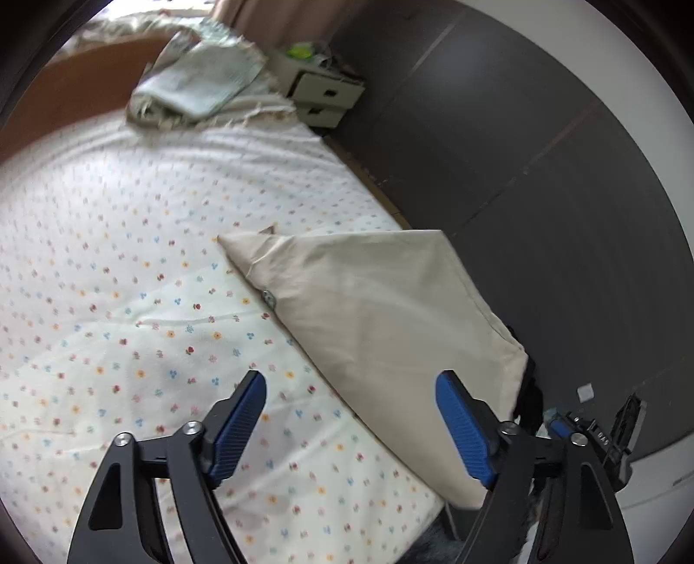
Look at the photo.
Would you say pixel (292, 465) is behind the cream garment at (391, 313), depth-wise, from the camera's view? Nope
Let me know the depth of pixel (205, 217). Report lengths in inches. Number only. 10.7
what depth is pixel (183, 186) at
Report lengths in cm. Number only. 27.2
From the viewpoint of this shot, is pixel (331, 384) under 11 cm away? Nope
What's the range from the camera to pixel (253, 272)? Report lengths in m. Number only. 0.248
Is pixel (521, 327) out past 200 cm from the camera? Nope
